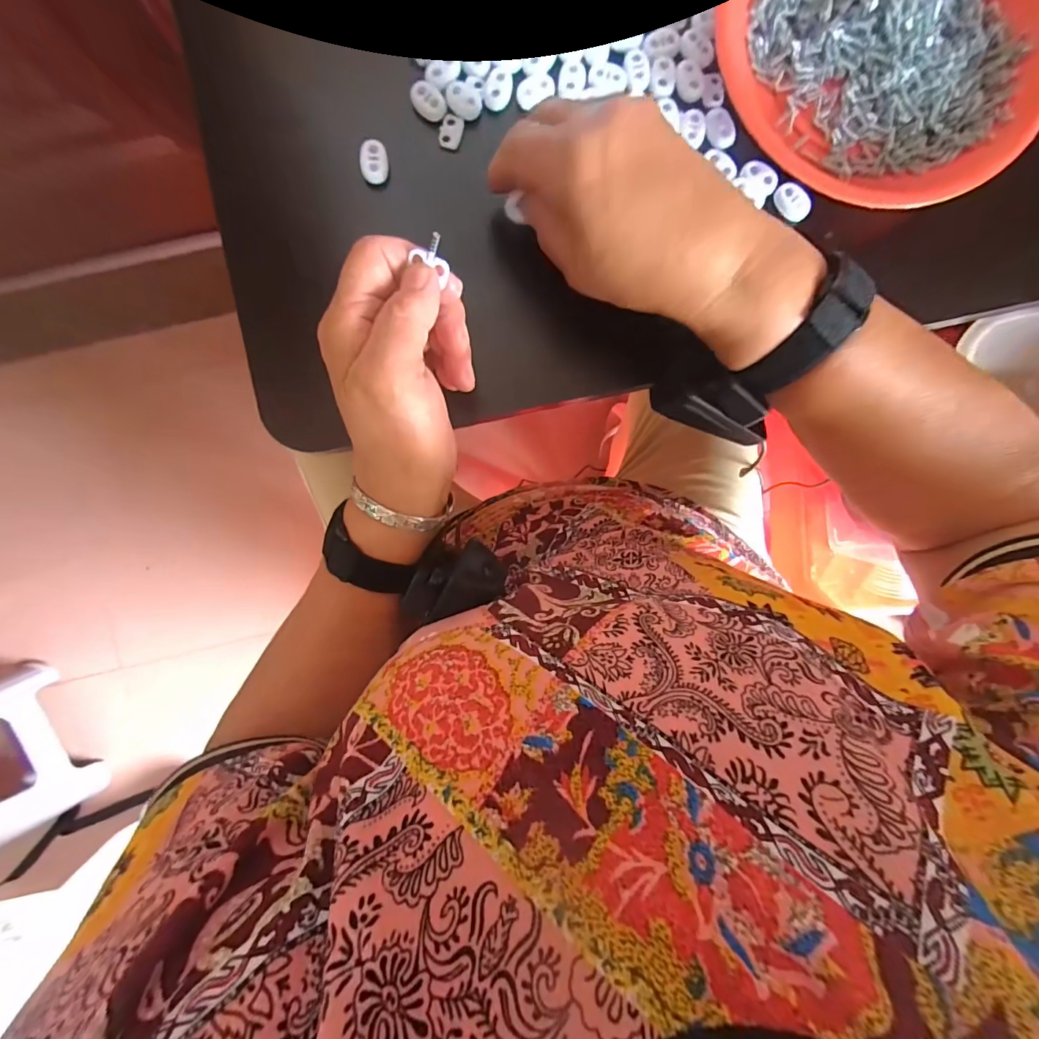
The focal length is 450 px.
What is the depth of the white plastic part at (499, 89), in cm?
26.5
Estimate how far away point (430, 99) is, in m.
0.26
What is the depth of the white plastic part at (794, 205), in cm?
26.9
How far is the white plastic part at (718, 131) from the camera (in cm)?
26.7
